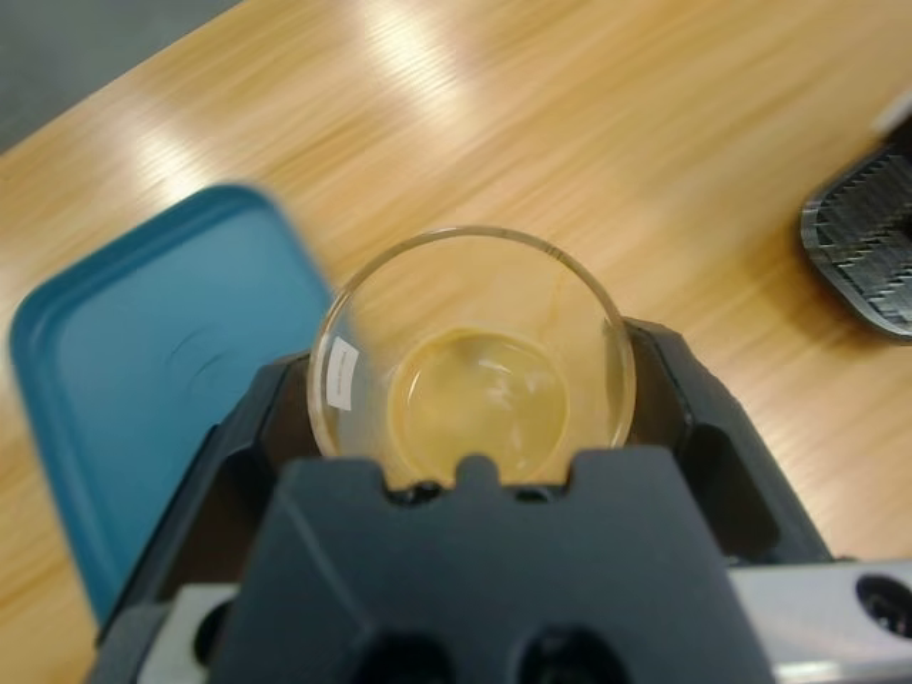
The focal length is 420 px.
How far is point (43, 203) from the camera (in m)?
0.253
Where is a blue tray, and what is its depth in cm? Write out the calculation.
Location: (136, 386)
Edge pixels: (50, 482), (260, 194)
Apparent size = sqrt((260 - 50)**2 + (482 - 194)**2) = 356 px
Real size ~ 18.6 cm
Depth = focal length * real size / apparent size = 420 * 18.6 / 356 = 21.9 cm
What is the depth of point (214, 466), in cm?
7.6
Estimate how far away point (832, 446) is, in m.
0.191
